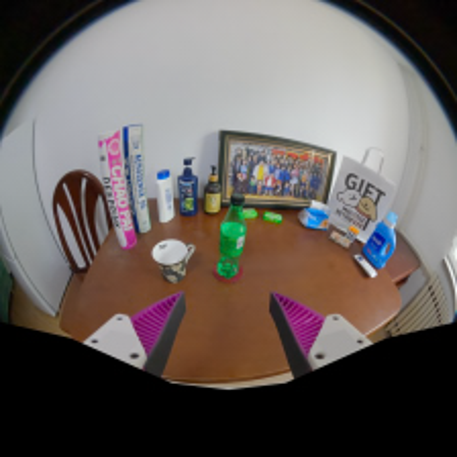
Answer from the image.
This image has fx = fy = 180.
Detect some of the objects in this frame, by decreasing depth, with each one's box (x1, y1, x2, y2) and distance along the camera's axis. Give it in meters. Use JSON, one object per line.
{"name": "framed group photo", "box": [218, 131, 337, 208], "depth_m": 0.795}
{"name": "blue tissue pack", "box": [298, 202, 331, 231], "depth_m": 0.740}
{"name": "white bottle", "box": [157, 169, 175, 222], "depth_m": 0.670}
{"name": "dark blue pump bottle", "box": [177, 157, 198, 216], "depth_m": 0.661}
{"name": "white gift bag", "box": [328, 149, 396, 243], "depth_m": 0.658}
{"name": "red round coaster", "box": [212, 265, 243, 284], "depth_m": 0.517}
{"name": "patterned white mug", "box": [151, 239, 196, 284], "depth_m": 0.485}
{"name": "green plastic bottle", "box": [216, 194, 247, 280], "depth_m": 0.398}
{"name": "pink and white box", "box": [98, 129, 137, 249], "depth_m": 0.345}

